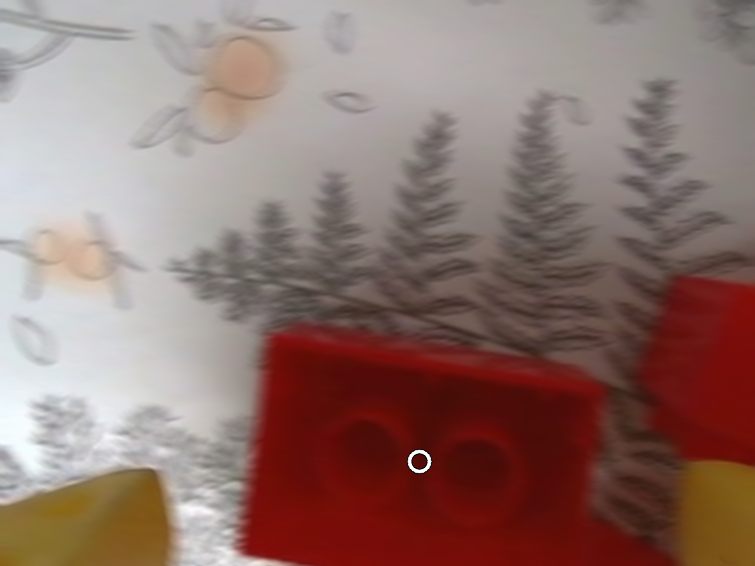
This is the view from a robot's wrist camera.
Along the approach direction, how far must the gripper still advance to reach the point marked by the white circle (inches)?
About 0.5 inches, forward only.

